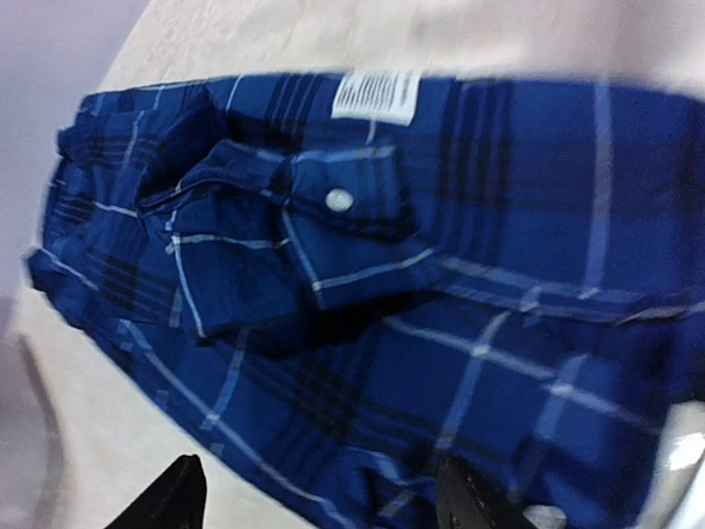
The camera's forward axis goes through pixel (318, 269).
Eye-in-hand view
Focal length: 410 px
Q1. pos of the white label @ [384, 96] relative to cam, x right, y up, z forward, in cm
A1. (3.7, 9.6, 21.1)

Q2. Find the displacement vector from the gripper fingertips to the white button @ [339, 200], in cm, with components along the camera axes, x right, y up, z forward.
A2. (0.9, 8.5, 9.7)

